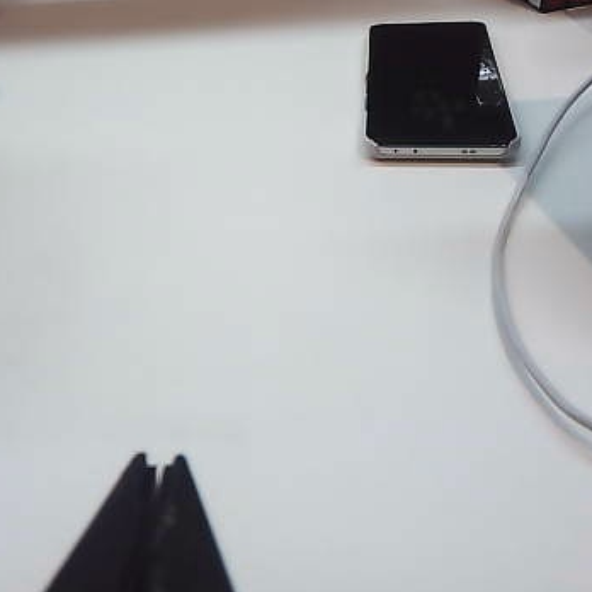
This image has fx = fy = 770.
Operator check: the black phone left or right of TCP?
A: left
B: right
B

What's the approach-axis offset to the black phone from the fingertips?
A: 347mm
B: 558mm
A

